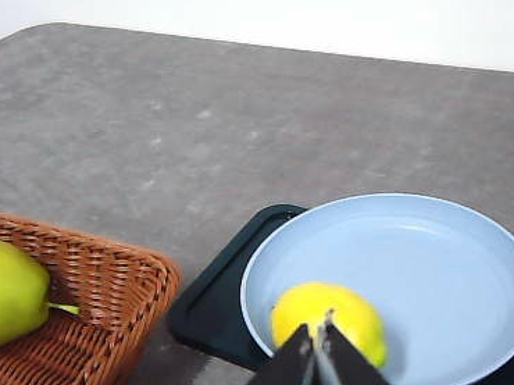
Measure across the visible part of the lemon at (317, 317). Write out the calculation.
Real size ≈ 7.1 cm
Edges: (273, 309), (383, 330)
Apparent size = √((383 − 273)² + (330 − 309)²) = 112 px
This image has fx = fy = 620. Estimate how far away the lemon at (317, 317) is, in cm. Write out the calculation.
Distance = focal length × real size / apparent size = 620 × 7.1 / 112 = 39.3 cm
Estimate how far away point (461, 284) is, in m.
0.442
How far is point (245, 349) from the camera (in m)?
0.420
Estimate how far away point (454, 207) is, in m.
0.479
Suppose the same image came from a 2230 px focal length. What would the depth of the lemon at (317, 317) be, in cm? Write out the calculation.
Distance = focal length × real size / apparent size = 2230 × 7.1 / 112 = 141.4 cm
